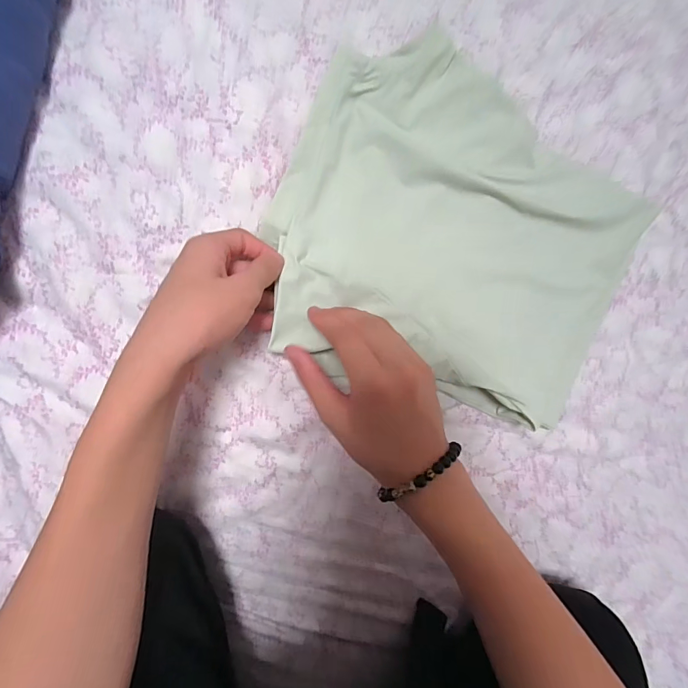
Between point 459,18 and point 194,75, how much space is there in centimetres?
21.2

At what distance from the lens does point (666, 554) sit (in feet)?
1.287

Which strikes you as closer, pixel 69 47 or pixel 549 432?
pixel 69 47

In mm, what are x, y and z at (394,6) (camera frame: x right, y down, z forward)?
(40, -262, 317)

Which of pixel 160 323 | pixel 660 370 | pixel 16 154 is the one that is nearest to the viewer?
pixel 160 323

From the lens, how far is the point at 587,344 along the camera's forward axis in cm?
35.3

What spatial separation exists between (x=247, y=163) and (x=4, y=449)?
295mm

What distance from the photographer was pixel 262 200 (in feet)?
1.026

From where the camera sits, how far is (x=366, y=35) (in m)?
0.315

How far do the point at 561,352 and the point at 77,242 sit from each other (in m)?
0.393

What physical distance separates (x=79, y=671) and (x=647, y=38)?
576 millimetres

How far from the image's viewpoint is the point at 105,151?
11.79 inches

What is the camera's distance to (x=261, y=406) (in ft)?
1.106

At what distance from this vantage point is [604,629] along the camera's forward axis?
34.0 cm

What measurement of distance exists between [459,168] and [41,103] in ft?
1.018

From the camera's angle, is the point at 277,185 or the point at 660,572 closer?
the point at 277,185

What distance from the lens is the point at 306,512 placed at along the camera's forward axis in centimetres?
35.3

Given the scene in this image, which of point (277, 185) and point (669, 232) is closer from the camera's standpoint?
point (277, 185)

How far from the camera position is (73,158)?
11.73 inches

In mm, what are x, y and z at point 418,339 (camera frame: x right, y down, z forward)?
(59, -3, 323)

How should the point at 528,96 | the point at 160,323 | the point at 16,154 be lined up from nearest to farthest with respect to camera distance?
1. the point at 160,323
2. the point at 16,154
3. the point at 528,96

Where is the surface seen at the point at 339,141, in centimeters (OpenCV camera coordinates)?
(-0.3, -15.3, 30.8)

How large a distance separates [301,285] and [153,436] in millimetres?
144
